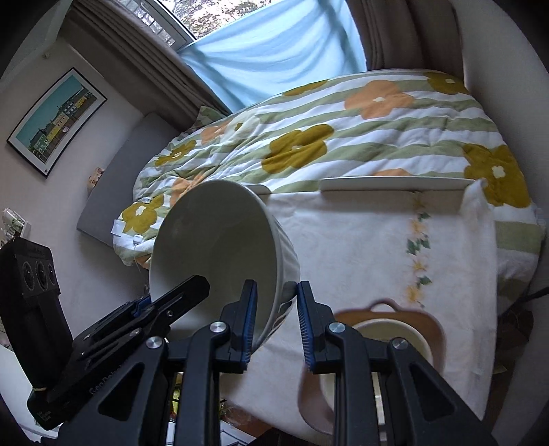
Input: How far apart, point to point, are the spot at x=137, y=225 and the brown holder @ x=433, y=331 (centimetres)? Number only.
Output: 118.6
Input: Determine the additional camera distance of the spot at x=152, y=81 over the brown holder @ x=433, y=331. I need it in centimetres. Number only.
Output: 93.6
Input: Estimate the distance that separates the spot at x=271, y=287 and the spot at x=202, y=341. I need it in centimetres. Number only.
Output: 7.8
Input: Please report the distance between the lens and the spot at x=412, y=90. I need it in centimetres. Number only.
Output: 58.4
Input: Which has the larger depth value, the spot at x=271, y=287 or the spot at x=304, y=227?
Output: spot at x=304, y=227
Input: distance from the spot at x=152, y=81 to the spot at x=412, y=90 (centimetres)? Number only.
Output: 167.6
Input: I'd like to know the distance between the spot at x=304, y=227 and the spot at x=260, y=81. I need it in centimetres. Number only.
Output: 137.9
